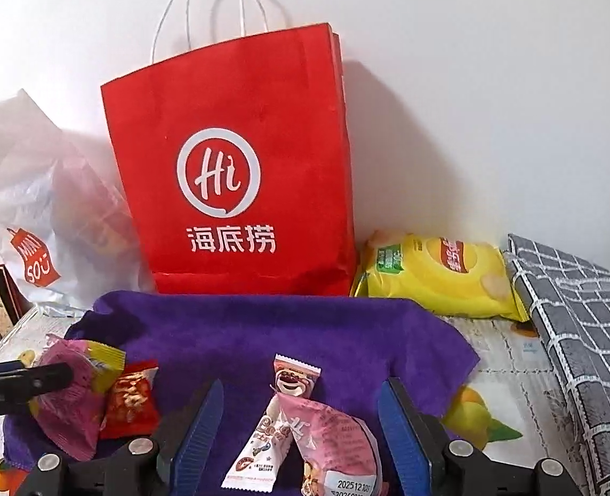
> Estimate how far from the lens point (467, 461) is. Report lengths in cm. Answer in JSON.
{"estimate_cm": 6}
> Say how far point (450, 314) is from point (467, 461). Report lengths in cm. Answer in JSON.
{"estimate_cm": 26}
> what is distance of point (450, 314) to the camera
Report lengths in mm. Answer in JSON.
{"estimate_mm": 301}
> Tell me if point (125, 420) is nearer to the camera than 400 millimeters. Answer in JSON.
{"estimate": true}
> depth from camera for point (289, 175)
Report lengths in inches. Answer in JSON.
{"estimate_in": 11}
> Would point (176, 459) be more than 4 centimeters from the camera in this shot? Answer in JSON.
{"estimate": true}
